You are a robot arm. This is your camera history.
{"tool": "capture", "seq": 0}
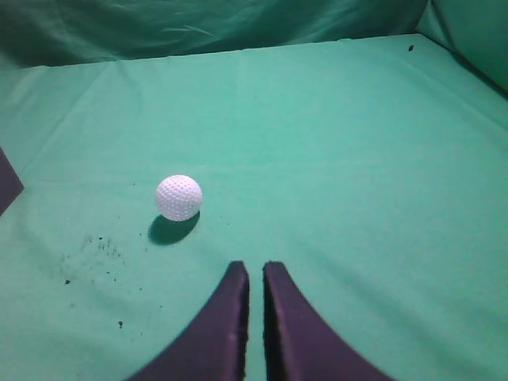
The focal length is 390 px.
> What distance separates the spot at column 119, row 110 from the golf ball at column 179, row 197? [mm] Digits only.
274
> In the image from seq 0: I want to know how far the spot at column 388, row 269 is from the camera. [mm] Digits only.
284
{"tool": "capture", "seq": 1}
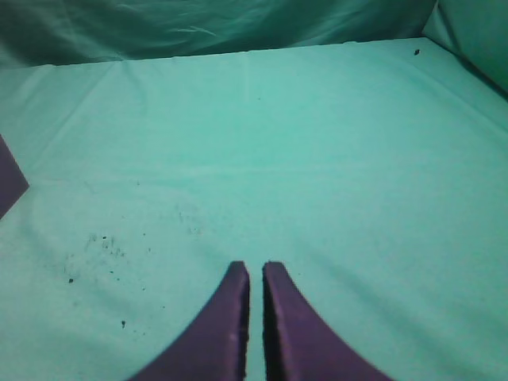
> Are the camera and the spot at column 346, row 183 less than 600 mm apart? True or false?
True
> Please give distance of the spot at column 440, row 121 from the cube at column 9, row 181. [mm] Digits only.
460
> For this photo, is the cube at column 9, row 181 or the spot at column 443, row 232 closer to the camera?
spot at column 443, row 232
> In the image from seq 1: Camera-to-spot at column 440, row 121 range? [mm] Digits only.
442
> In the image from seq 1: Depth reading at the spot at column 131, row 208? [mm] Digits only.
372
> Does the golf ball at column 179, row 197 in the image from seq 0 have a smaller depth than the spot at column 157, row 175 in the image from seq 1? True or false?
True
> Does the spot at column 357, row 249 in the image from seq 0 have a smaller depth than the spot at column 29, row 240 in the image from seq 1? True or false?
True
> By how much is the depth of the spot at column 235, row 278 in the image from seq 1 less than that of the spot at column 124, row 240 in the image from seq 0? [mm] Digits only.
236
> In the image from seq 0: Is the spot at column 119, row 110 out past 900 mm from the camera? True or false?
False
